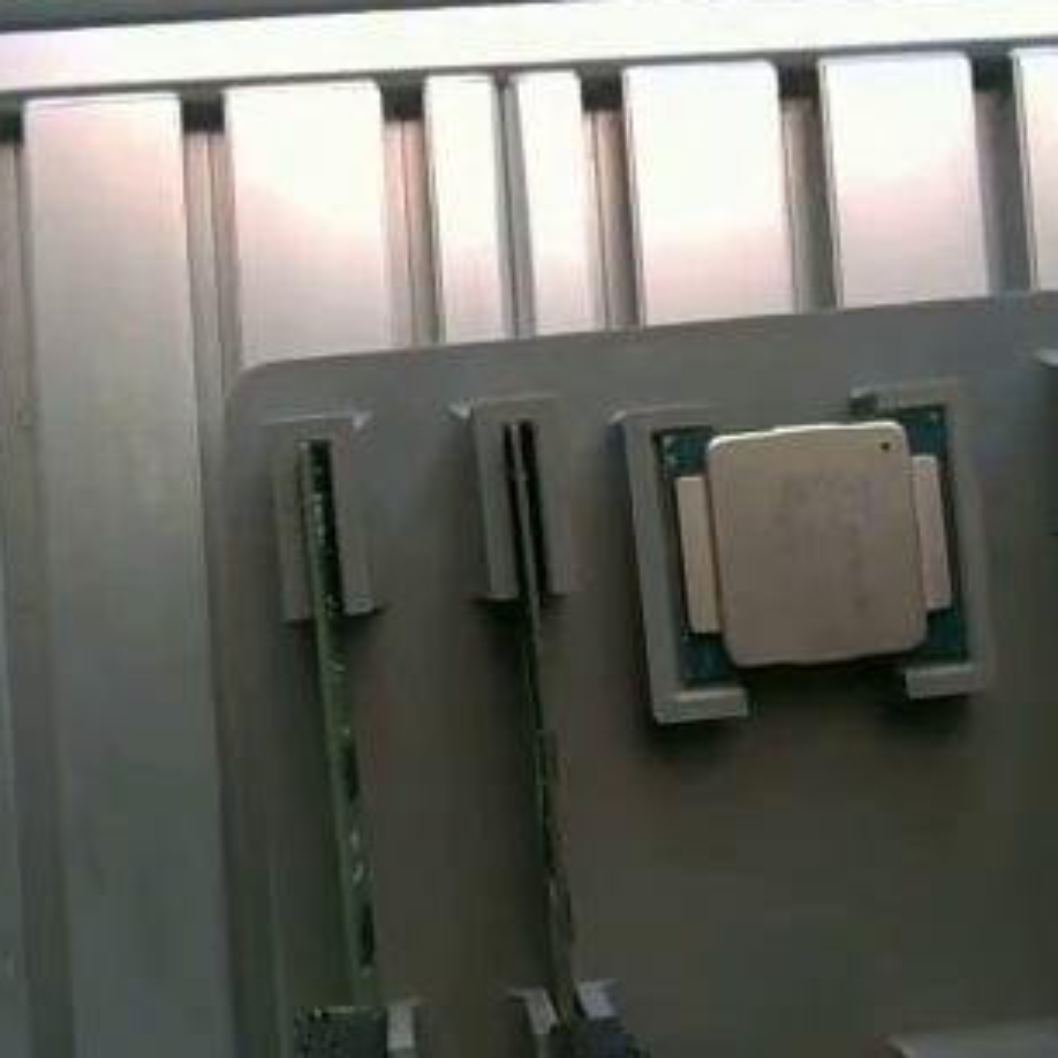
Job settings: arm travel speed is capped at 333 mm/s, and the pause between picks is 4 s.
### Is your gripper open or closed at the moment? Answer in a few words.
Can't tell; gripper not in view.

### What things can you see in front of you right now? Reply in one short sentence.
I can see a square metal-topped processor chip, two thin green circuit boards standing on edge, a grey tray with holders, and a slotted metal surface.

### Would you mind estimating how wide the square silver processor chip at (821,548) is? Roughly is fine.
About 4cm across.

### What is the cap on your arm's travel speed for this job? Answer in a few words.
333 mm/s

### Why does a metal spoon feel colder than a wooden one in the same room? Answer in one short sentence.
Metal conducts heat away from your hand faster than wood does.

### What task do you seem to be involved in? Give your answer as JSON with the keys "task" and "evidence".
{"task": "probably picking or placing computer parts in a fixture", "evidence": "a processor chip and upright circuit boards sit in grey holders"}

